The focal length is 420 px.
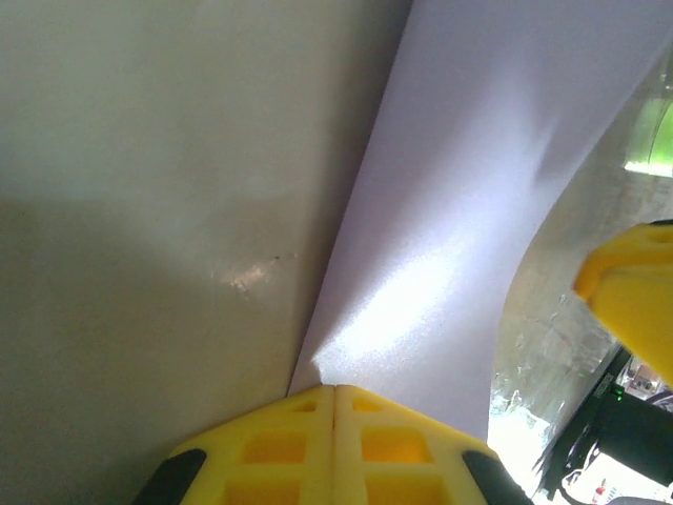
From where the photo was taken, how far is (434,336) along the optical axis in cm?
12.0

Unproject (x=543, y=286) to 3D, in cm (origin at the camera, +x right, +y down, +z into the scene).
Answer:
(9.3, 1.3, 17.9)

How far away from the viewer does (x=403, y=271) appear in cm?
9.9

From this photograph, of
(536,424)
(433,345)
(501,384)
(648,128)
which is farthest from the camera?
(536,424)

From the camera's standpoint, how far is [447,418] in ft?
0.483

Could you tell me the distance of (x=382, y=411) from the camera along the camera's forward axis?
0.255ft

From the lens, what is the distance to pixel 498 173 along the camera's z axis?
118 mm

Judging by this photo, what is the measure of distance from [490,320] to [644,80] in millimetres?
148

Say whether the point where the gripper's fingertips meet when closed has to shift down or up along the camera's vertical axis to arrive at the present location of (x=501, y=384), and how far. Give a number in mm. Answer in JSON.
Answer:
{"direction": "down", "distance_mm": 22}

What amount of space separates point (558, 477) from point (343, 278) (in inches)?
14.55

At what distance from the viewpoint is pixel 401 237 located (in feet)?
0.307

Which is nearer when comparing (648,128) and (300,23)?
(300,23)

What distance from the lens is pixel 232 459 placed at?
0.062 metres

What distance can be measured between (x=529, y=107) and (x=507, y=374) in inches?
4.54

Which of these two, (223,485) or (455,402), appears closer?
(223,485)

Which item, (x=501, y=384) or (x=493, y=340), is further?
(x=501, y=384)

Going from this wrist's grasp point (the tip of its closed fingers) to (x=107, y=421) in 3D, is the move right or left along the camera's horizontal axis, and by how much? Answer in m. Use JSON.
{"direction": "left", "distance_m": 0.033}

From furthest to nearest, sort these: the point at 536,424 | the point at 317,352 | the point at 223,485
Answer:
the point at 536,424
the point at 317,352
the point at 223,485

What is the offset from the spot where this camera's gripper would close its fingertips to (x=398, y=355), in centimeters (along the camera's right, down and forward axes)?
(1.7, -0.8, 1.5)

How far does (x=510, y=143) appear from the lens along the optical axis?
4.62 inches

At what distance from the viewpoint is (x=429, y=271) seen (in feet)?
0.351

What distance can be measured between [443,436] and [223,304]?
0.042m

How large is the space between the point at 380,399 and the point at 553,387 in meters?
0.223

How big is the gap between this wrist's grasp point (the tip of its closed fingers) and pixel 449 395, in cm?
6.5

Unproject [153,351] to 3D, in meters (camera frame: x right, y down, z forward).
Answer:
(-0.026, 0.014, 0.060)

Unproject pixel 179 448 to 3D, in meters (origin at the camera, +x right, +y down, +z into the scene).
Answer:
(-0.024, 0.030, 0.064)

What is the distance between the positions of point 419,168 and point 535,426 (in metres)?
0.234
